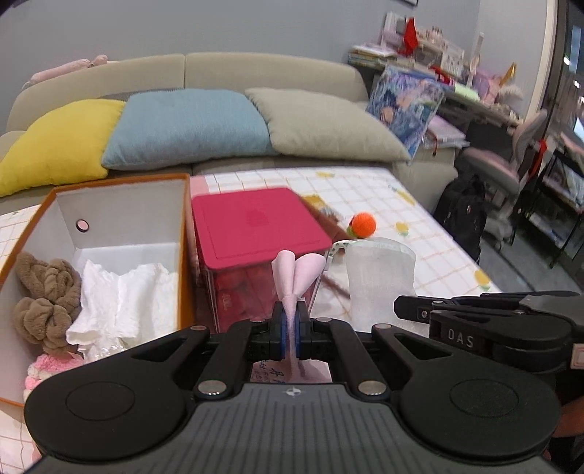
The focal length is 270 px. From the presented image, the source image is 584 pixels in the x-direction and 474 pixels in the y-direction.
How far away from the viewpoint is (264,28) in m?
1.119

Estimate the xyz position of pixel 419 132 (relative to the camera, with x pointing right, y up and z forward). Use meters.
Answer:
(0.448, 0.399, 0.845)

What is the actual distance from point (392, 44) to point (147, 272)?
1.869 metres

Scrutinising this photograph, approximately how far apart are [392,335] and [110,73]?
1.425 meters

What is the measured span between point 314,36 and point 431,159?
1.007 metres

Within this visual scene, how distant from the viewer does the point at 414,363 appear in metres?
0.066

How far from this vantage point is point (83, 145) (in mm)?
474

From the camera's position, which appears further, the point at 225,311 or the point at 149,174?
the point at 149,174

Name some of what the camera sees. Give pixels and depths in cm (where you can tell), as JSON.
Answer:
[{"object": "orange-edged storage box", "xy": [120, 222], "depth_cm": 34.1}, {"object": "brown plush", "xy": [47, 292]}, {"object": "pink cloth", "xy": [298, 275], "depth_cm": 16.4}, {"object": "desk chair", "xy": [499, 171], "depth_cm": 114.5}, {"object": "red-lidded clear box", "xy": [255, 233]}]

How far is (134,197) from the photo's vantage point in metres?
0.324

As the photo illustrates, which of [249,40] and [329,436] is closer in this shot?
[329,436]

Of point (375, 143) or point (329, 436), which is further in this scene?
point (375, 143)

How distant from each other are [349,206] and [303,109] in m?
0.359

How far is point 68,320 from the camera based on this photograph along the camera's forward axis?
0.198 meters

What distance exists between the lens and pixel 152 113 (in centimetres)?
58.3

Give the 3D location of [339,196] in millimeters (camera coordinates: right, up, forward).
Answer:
(98, 102, 576)

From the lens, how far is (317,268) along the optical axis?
172mm

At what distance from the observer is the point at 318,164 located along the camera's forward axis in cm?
71.4
